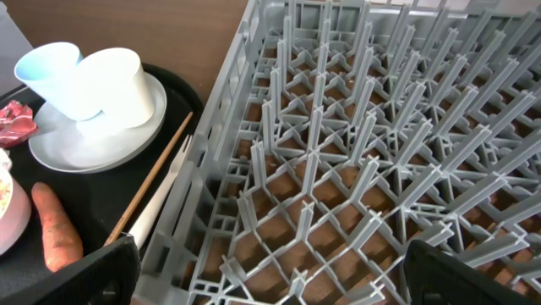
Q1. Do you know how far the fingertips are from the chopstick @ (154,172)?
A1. Roughly 284 millimetres.

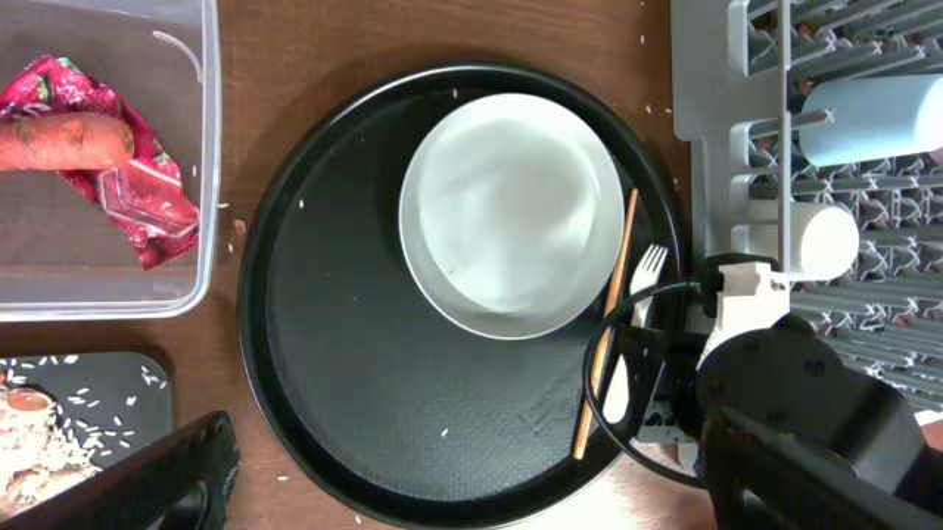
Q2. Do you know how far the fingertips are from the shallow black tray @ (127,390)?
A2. Roughly 306 millimetres.

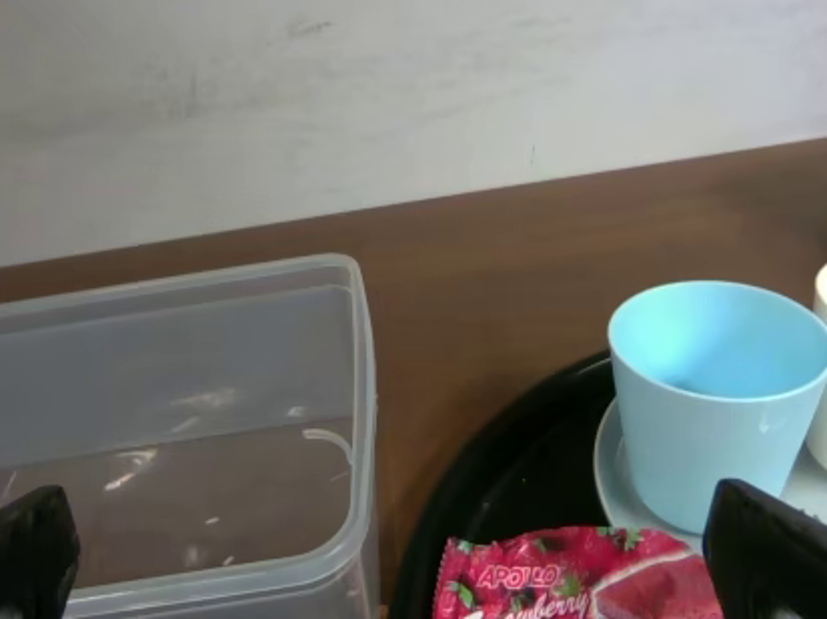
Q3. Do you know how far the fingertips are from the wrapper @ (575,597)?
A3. Roughly 171 millimetres.

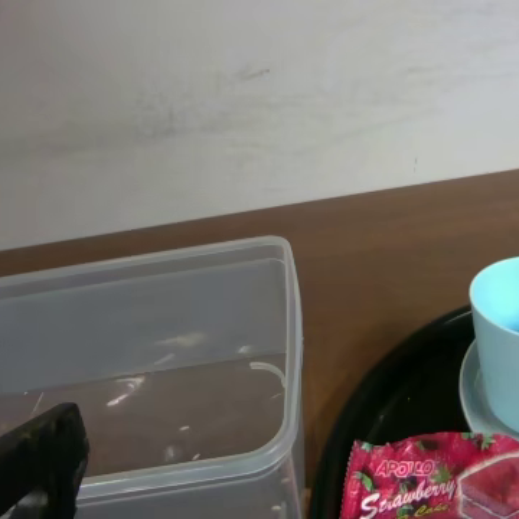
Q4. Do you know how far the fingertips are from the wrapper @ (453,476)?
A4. Roughly 171 millimetres.

